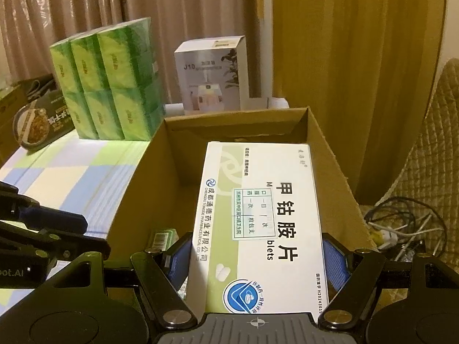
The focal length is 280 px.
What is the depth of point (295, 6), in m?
0.569
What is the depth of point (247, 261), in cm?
12.2
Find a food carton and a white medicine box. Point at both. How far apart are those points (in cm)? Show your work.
Food carton: at (38, 116), depth ≈ 55.4 cm
White medicine box: at (258, 223), depth ≈ 13.4 cm
Difference in the image plane ≈ 61.1 cm
Depth difference = 55.4 − 13.4 = 42.0 cm
Total distance = √(difference in the image plane² + depth difference²) = √(61.1² + 42.0²) = 74.1 cm
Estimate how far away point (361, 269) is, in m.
0.080
